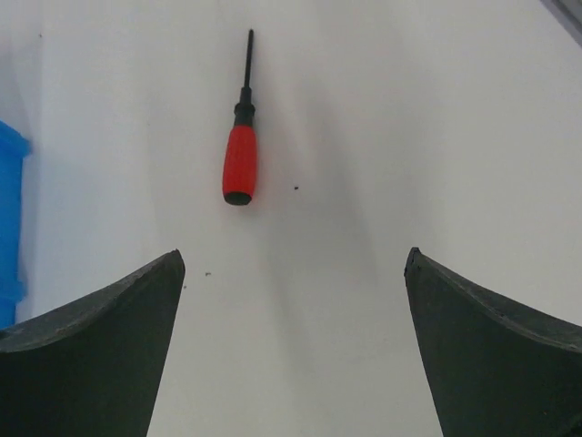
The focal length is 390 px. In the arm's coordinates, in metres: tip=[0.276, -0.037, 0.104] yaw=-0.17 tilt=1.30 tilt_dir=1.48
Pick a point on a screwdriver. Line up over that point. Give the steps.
Screwdriver: pixel (239, 172)
Where the gripper would land: (337, 306)
Offset right in the picture ~ -0.057 m
Offset up in the picture ~ 0.087 m
Picture right, in the arm's axes = (cos(yaw), sin(yaw)) = (cos(-0.17), sin(-0.17)) = (0.986, -0.169)
Picture up, in the arm's axes = (-sin(yaw), cos(yaw)) = (0.169, 0.986)
Move = offset right * picture right + offset up * picture up = -0.057 * (0.986, -0.169) + 0.087 * (0.169, 0.986) = (-0.041, 0.095) m
New position = tip + move = (0.276, -0.037) + (-0.041, 0.095) = (0.235, 0.058) m
Length of the move = sqrt((-0.041)**2 + 0.095**2) = 0.103 m
Lined up before moving (within 0.02 m)? 0.103 >= 0.02, so no
